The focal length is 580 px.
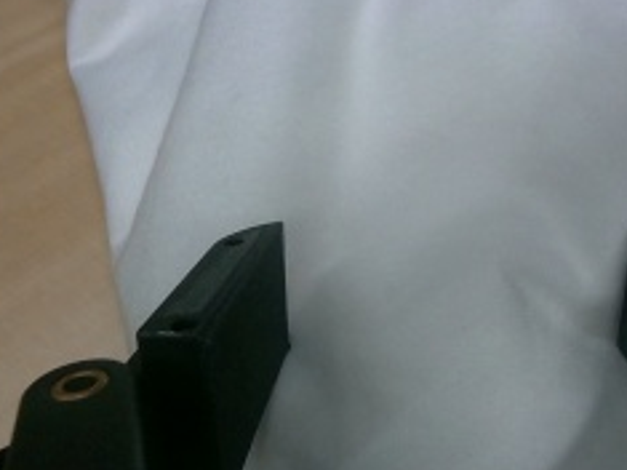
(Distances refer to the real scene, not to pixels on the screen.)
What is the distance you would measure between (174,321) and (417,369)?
4.0cm

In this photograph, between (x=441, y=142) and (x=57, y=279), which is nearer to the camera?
(x=441, y=142)

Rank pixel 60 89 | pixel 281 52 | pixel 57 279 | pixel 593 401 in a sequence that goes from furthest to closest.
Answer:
pixel 60 89, pixel 57 279, pixel 281 52, pixel 593 401

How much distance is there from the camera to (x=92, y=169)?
14.7 centimetres

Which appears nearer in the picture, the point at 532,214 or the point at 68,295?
the point at 532,214

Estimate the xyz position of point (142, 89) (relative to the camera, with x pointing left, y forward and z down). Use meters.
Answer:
(0.038, 0.137, -0.033)

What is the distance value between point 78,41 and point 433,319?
0.397ft

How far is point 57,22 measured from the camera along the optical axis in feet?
0.555

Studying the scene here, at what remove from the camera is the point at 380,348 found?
92mm

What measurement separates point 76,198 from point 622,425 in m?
0.125

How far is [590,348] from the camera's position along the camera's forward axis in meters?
0.087

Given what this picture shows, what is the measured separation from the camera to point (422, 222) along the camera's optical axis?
0.097 metres

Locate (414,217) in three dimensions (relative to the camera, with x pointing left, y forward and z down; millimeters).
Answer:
(-18, 98, -3)

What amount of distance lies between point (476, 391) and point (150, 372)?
0.157 ft

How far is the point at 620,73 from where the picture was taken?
9.8 centimetres

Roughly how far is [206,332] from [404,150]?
51 millimetres

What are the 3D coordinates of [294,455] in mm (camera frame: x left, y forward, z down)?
(2, 90, 33)

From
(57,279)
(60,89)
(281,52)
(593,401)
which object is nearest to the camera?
(593,401)

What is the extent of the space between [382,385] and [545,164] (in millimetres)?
47

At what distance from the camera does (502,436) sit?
84 millimetres

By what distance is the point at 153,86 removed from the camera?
0.446 ft

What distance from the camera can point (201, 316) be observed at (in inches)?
2.74
